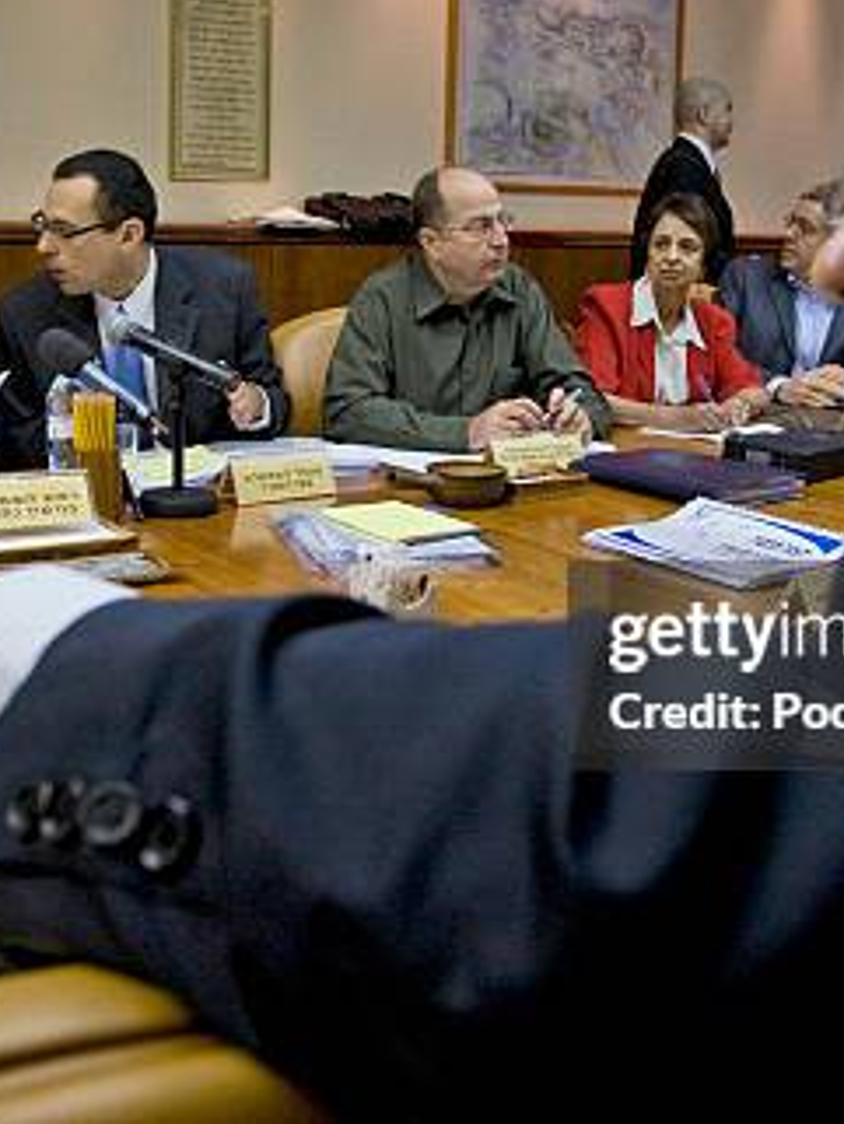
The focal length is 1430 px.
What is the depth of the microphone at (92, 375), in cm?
201.6
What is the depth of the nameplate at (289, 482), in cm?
210.4
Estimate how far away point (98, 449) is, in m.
1.94
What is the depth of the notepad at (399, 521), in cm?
186.4
